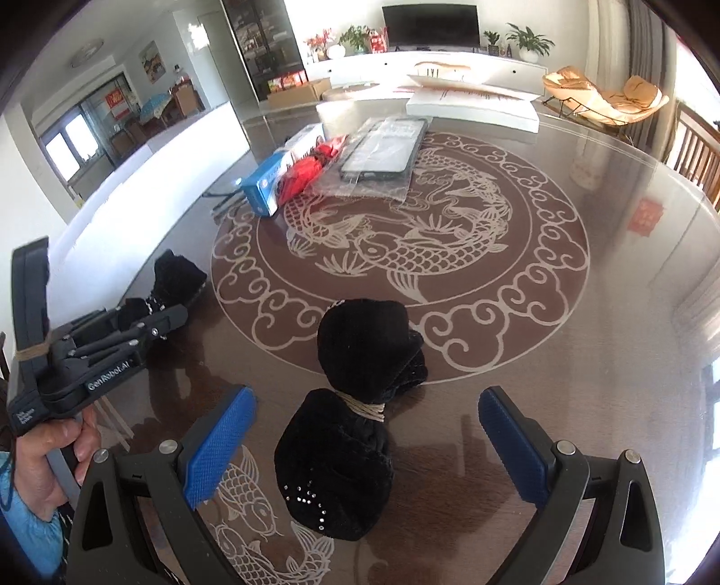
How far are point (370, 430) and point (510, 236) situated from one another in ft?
0.574

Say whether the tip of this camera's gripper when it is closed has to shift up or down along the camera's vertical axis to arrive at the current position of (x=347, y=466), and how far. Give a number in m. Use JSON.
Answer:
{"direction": "down", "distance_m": 0.029}

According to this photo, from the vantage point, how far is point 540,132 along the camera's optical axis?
0.956 feet

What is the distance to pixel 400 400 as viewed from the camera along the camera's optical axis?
144 mm

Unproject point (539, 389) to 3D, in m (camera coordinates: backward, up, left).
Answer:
(-0.130, -0.046, -0.100)

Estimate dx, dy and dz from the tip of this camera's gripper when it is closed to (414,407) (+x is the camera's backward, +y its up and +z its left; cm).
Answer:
(-1.2, -1.6, -2.5)

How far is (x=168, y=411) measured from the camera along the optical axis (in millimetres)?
161

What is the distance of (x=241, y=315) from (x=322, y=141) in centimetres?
23.6

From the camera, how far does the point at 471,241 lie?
7.66 inches

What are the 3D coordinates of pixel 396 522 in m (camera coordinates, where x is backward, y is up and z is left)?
(-0.109, -0.107, -0.016)

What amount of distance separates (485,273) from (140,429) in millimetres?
296

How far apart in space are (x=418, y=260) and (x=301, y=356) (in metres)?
0.104

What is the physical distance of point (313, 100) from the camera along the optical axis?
219.4cm

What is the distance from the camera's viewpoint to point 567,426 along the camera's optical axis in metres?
0.115

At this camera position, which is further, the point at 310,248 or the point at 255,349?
the point at 310,248

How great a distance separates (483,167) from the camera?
0.248 metres

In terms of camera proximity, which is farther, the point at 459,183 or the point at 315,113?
the point at 315,113

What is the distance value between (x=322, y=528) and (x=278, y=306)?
0.147 m

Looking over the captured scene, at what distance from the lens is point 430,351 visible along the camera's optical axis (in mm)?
156

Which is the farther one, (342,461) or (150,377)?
(150,377)

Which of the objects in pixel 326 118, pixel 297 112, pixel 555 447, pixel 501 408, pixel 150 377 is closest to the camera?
pixel 555 447

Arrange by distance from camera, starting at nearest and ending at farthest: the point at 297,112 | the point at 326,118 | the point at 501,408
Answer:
the point at 501,408 < the point at 326,118 < the point at 297,112

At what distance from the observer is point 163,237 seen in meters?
0.294

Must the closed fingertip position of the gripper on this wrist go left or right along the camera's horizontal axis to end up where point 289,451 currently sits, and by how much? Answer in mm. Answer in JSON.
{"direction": "left", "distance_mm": 34}

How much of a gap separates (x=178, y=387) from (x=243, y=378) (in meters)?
0.063

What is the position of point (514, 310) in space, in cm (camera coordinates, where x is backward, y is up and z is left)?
(-15.9, -0.1, -9.6)

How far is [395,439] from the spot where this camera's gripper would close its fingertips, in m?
0.036
